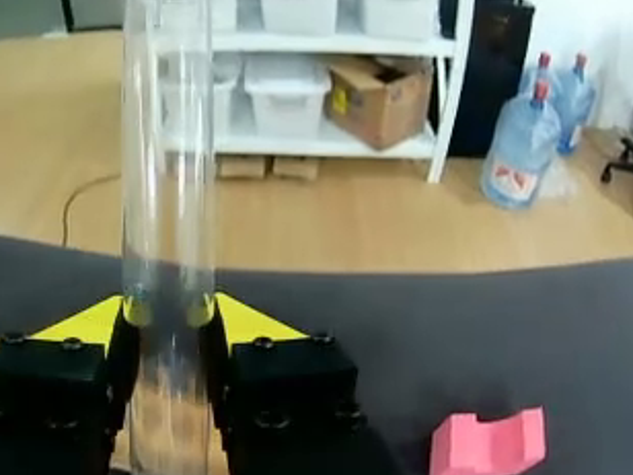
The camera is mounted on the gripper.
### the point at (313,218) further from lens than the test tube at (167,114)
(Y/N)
Y

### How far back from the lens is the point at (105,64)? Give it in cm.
241

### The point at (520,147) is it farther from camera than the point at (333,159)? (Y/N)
N

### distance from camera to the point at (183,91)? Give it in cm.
10

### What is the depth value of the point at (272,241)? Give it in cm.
150

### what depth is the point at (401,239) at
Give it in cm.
154

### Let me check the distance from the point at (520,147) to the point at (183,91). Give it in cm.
163

